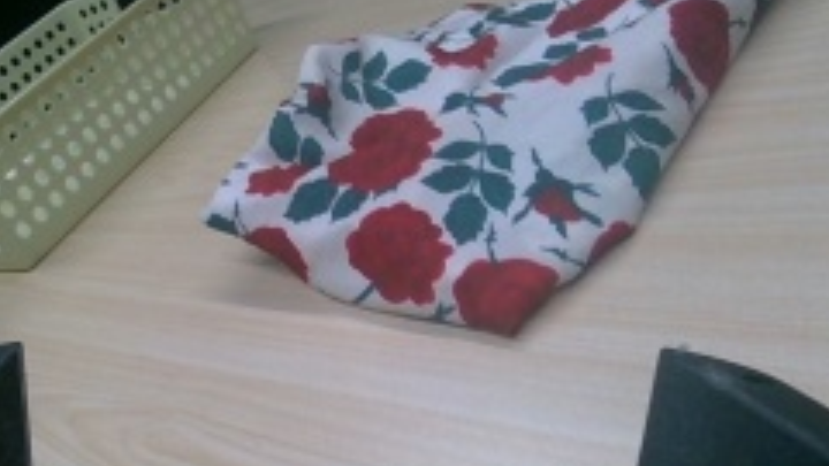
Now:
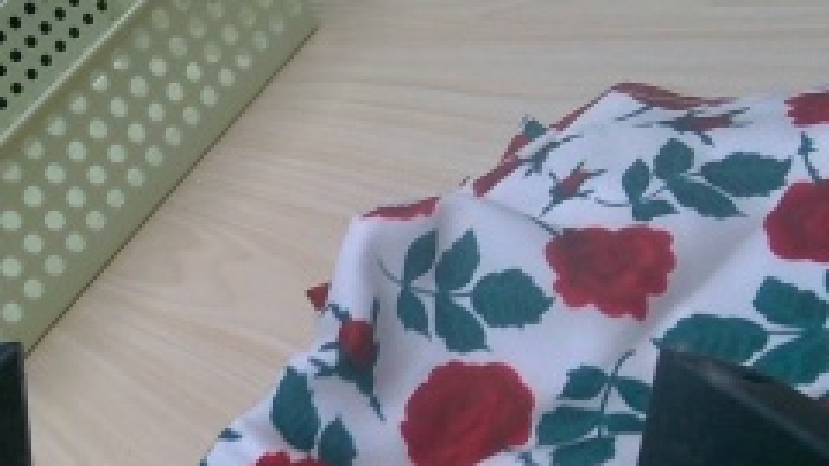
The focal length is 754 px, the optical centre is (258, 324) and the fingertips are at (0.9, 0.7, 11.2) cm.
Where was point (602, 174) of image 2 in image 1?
[456, 32]
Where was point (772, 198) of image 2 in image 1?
[549, 20]
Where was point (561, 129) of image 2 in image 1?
[431, 26]
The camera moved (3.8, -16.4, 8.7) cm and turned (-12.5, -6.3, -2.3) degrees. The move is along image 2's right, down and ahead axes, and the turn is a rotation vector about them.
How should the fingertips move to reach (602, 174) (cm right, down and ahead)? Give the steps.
In image 1: (456, 32)
Lens distortion: small
Corrected for the turn = (456, 32) rotated by (12.5, 6.3, 2.3) degrees = (596, -184)
Shift in y = -184 - 174 = -358 px
Pixels from centre = -184 - 324 = -508 px
Depth = (focal length * move down - pixels from centre * move ahead) / shift = (754 * (-16.4) - (-508) * 8.7) / (-358) = (-12365.6 - (-4419.6)) / (-358) = -7946 / (-358) = 22.2 cm
Right of the camera = (x - centre x) * depth / focal length = (602 - 258) * 22.2 / 754 = 10.1 cm
Down from the camera = (y - centre y) * depth / focal length = (174 - 324) * 22.2 / 754 = -4.4 cm
Offset = (right, down, depth) - fingertips = (10.1, -4.4, 22.2) - (0.9, 0.7, 11.2) = (9.2, -5.1, 11.0) cm
Between the fingers? no
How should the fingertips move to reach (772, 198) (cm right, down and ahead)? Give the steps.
In image 1: (549, 20)
Lens distortion: small
Corrected for the turn = (549, 20) rotated by (12.5, 6.3, 2.3) degrees = (713, -202)
Shift in y = -202 - 198 = -400 px
Pixels from centre = -202 - 324 = -526 px
Depth = (focal length * move down - pixels from centre * move ahead) / shift = (754 * (-16.4) - (-526) * 8.7) / (-400) = (-12365.6 - (-4576.2)) / (-400) = -7789.4 / (-400) = 19.5 cm
Right of the camera = (x - centre x) * depth / focal length = (772 - 258) * 19.5 / 754 = 13.3 cm
Down from the camera = (y - centre y) * depth / focal length = (198 - 324) * 19.5 / 754 = -3.3 cm
Offset = (right, down, depth) - fingertips = (13.3, -3.3, 19.5) - (0.9, 0.7, 11.2) = (12.4, -4.0, 8.3) cm
Between the fingers? no
